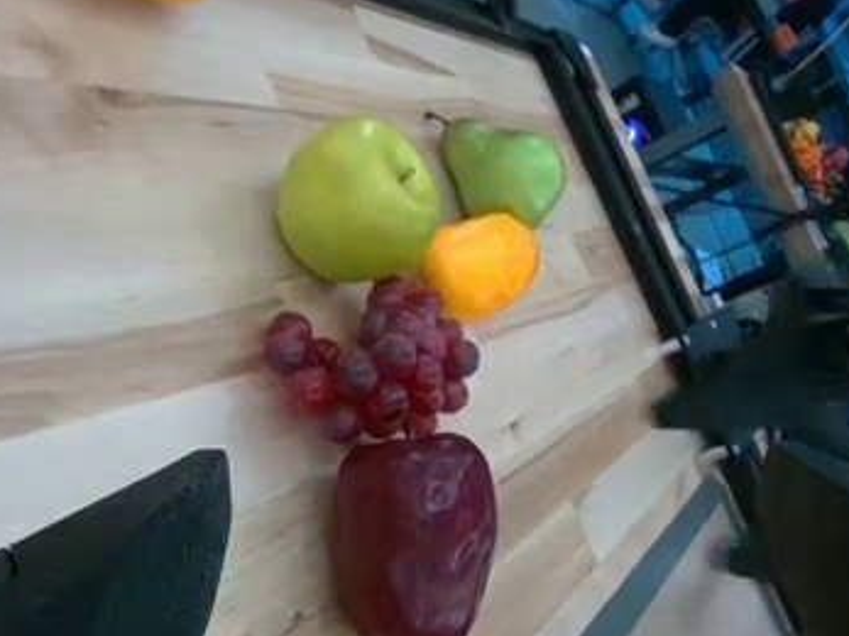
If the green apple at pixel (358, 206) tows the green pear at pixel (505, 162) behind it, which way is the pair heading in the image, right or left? Left
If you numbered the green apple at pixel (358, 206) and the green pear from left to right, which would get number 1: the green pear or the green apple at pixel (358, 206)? The green apple
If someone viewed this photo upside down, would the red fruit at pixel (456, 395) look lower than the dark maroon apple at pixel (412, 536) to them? Yes
